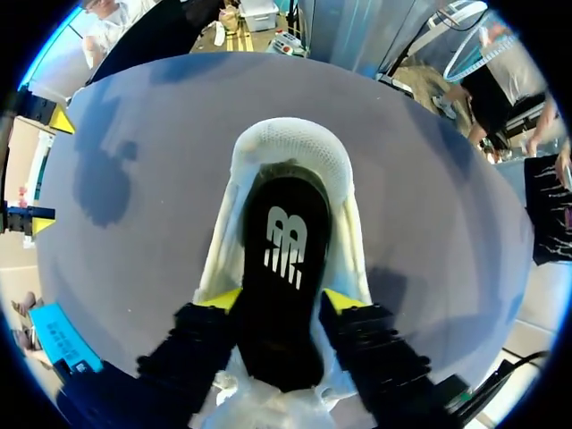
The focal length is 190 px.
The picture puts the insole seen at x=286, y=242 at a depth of 13.2cm.
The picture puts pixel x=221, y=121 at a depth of 18.4cm.
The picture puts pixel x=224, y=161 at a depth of 18.1cm.
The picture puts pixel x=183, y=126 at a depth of 18.5cm.
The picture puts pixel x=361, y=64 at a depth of 38.3cm.
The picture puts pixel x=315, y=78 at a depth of 18.6cm.
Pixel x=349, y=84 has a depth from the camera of 18.5cm.
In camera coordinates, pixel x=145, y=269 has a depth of 17.6cm.
